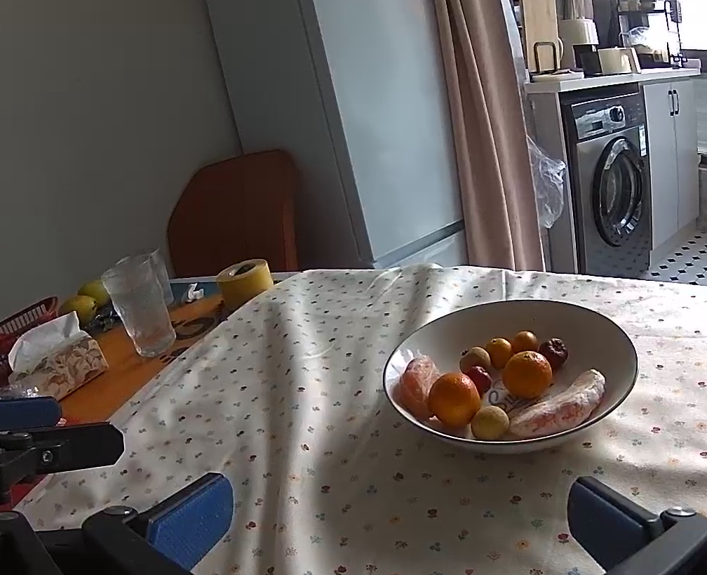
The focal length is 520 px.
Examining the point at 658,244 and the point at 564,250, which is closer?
the point at 564,250

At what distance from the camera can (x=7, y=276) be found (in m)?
1.204

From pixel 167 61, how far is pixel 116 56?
0.157 metres

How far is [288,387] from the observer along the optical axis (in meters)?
0.496

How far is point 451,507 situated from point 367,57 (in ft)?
3.555

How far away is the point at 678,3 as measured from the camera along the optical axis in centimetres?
203.3

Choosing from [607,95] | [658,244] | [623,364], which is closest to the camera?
[623,364]

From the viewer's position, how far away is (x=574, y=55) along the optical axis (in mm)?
1931

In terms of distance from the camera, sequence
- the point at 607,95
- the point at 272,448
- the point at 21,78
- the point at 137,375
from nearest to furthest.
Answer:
1. the point at 272,448
2. the point at 137,375
3. the point at 21,78
4. the point at 607,95

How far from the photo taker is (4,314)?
120.8 cm

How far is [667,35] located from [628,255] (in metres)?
1.347

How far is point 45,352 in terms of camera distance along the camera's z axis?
63.9cm

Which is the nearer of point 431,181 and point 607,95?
point 431,181

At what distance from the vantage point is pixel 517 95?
4.407ft

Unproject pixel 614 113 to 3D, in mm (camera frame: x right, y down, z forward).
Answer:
(976, -697, 1751)

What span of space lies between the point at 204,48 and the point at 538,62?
111.6 cm

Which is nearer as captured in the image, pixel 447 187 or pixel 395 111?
pixel 395 111

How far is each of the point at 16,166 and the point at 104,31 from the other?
44.6cm

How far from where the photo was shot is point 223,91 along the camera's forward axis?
1502 millimetres

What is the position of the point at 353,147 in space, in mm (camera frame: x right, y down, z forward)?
(-2, -325, 1181)

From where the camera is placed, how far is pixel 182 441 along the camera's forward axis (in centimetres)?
47.1

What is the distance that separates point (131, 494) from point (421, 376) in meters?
0.274

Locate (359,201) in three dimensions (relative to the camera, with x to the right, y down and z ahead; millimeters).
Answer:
(12, -203, 1217)
